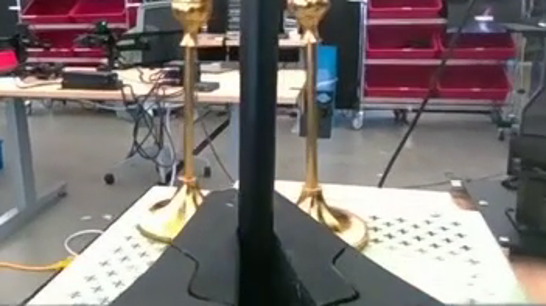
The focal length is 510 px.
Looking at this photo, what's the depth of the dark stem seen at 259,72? 7.7 centimeters
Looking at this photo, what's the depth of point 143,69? 257.1 centimeters
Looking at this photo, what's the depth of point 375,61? 429.5 centimeters
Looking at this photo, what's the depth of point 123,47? 268.3 centimeters
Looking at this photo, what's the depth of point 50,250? 226.4 centimeters
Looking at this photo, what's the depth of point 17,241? 232.8 centimeters
